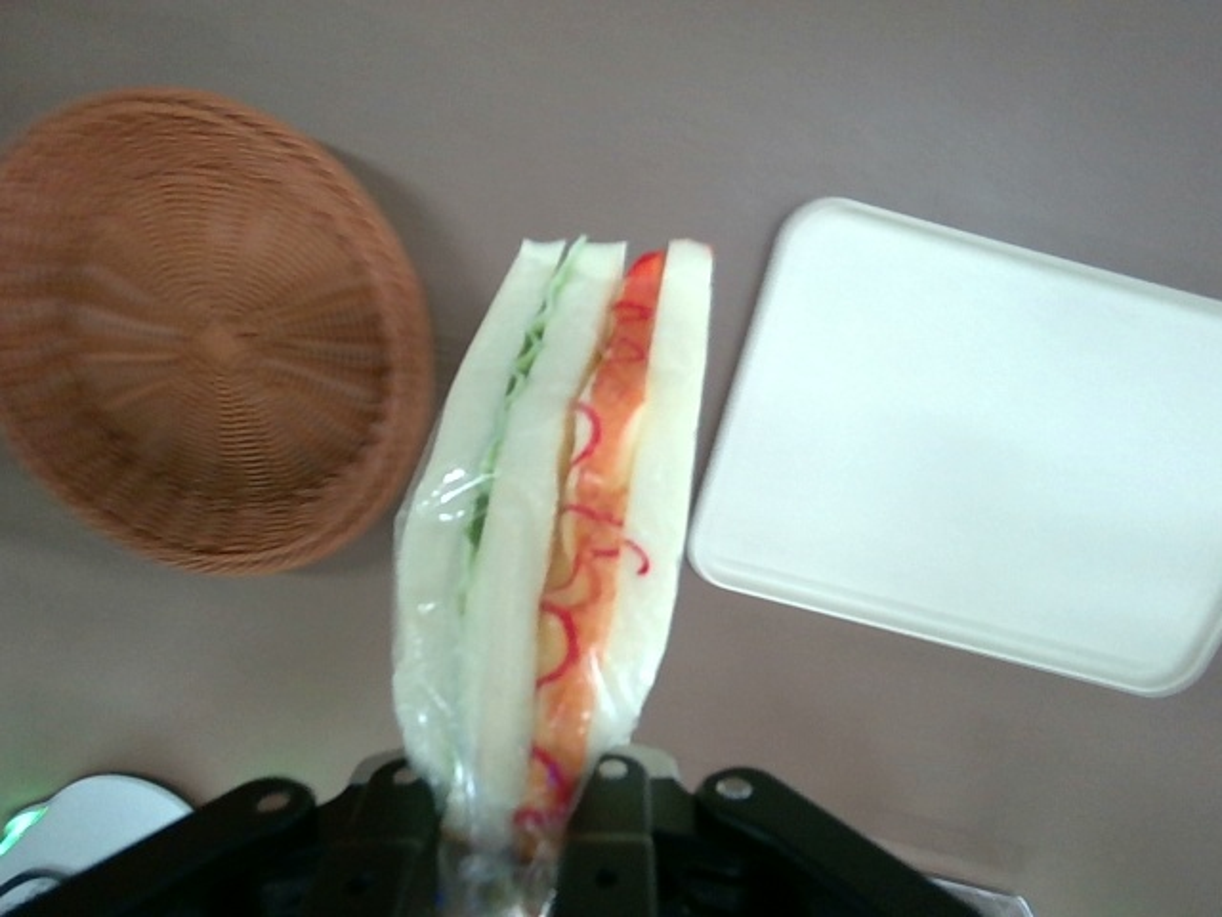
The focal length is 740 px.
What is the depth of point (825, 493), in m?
0.510
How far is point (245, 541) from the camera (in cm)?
50.2
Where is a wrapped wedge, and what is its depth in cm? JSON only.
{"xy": [554, 572], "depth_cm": 13.1}
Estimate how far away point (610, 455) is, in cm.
14.2
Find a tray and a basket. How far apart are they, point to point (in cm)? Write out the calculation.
Tray: pixel (955, 459), depth ≈ 49.8 cm
Basket: pixel (191, 325), depth ≈ 48.5 cm
Offset in the image plane ≈ 51.6 cm
Depth offset = 49.8 − 48.5 = 1.3 cm
Straight-line distance = √(offset in the image plane² + depth offset²) = √(51.6² + 1.3²) = 51.6 cm
